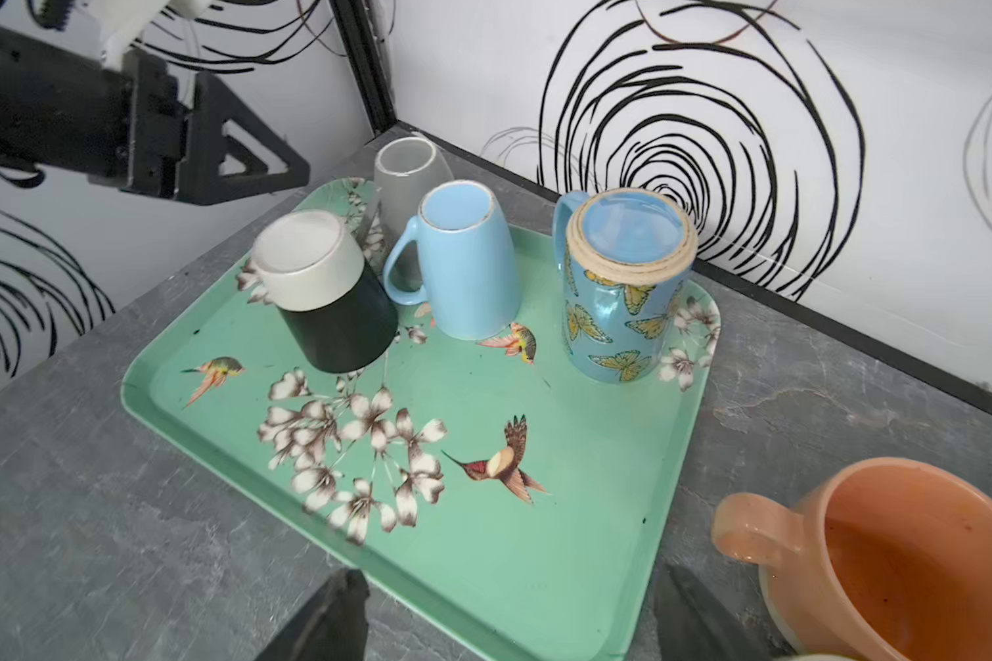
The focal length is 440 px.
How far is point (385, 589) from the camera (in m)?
0.270
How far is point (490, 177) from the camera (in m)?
0.521
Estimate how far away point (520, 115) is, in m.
0.511
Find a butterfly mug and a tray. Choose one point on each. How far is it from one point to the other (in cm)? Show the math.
Butterfly mug: at (624, 236), depth ≈ 28.2 cm
Tray: at (527, 578), depth ≈ 28.2 cm
Gap in the image plane ≈ 21.3 cm
Depth gap = 28.2 − 28.2 = 0.0 cm
Distance = √(gap in the image plane² + depth gap²) = √(21.3² + 0.0²) = 21.3 cm
